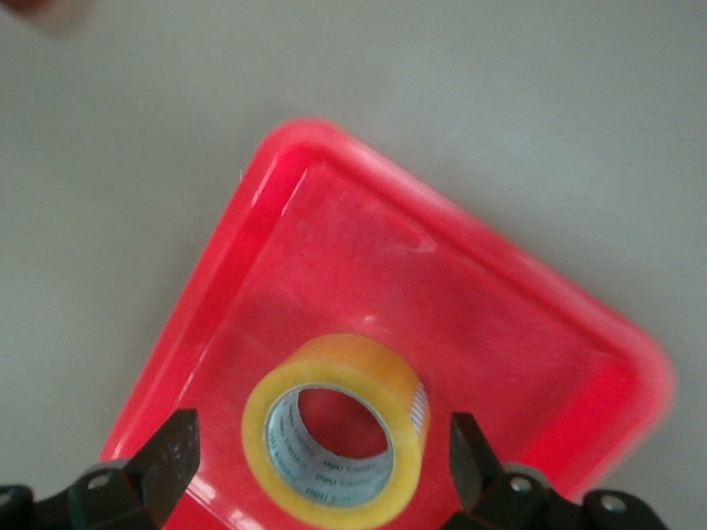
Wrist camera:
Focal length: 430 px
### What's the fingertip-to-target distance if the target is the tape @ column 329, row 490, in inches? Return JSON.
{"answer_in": 5.4}

